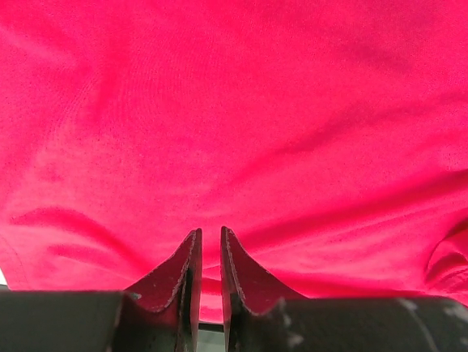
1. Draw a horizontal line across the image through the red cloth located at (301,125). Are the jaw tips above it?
no
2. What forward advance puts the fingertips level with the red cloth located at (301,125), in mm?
approx. 66 mm
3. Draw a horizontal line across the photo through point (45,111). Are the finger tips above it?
no
